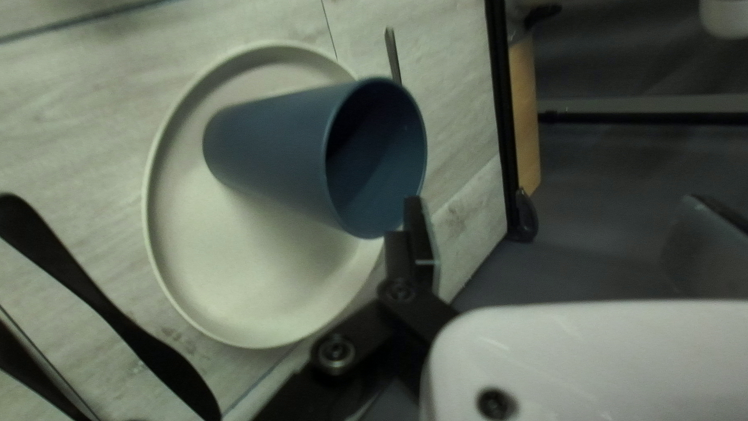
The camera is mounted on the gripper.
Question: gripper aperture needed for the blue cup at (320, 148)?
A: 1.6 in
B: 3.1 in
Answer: B

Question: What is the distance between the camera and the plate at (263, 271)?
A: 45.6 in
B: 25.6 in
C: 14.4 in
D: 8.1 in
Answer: C

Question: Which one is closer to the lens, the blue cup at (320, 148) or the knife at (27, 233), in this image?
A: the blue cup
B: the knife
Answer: A

